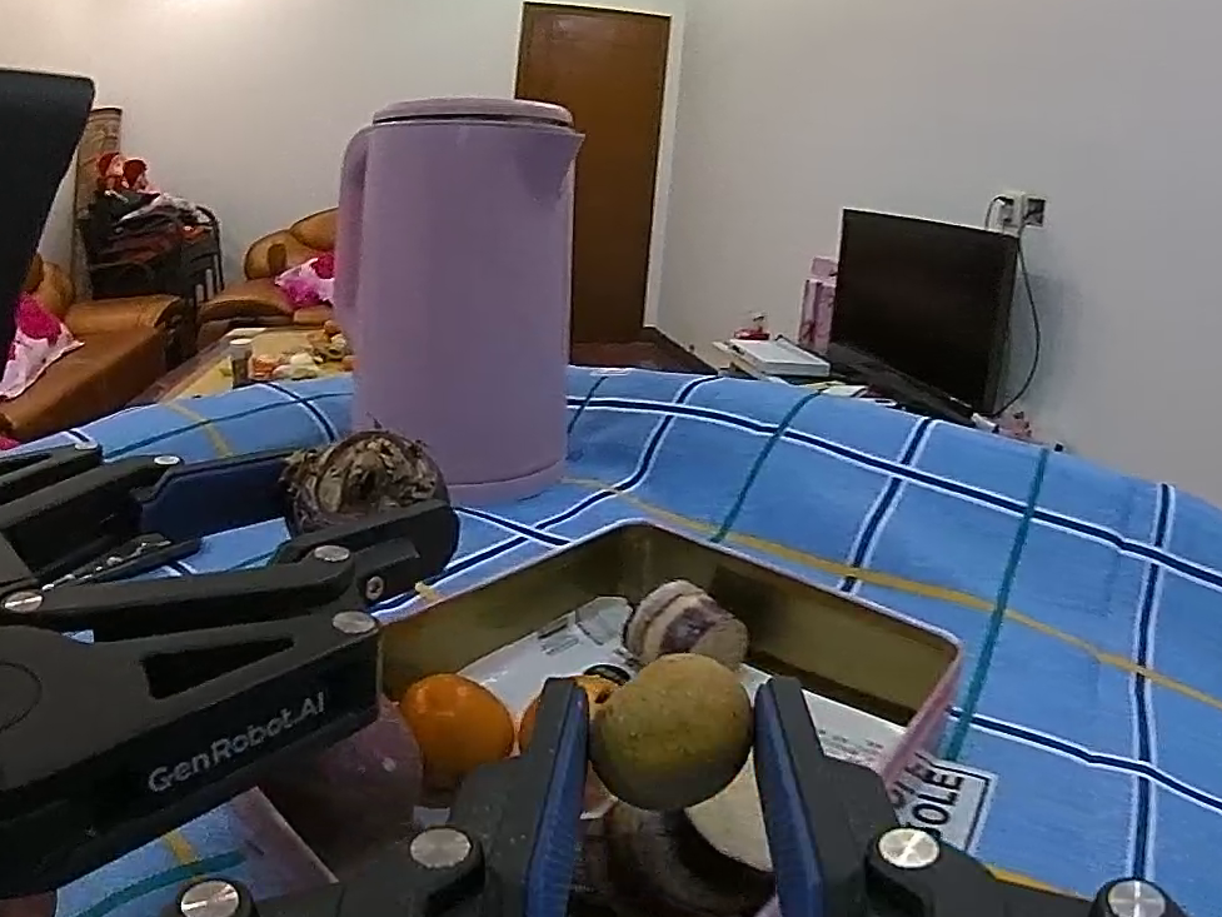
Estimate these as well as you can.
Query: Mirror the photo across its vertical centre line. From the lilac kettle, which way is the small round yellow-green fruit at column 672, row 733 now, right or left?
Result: left
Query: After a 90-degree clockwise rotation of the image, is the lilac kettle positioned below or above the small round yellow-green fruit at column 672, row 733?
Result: above
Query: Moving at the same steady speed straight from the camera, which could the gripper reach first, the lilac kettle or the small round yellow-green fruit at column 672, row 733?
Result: the small round yellow-green fruit
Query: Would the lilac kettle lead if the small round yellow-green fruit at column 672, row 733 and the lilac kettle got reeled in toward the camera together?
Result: no
